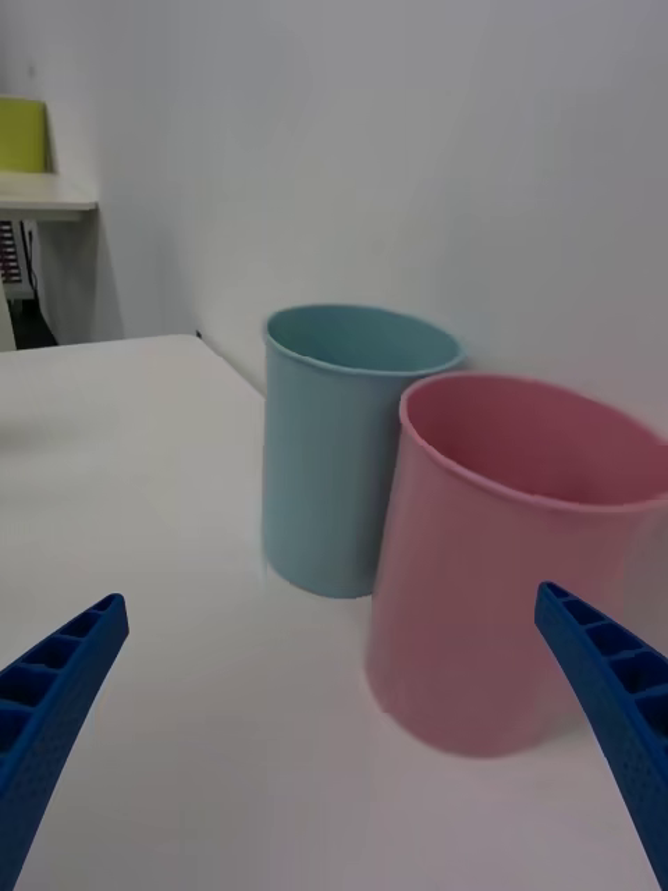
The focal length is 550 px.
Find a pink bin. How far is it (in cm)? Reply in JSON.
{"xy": [483, 493], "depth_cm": 27.0}
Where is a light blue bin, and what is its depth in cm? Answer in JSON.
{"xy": [333, 394], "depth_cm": 38.7}
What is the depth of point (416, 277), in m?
0.510
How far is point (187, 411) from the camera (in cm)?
75.9
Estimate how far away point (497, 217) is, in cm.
42.2
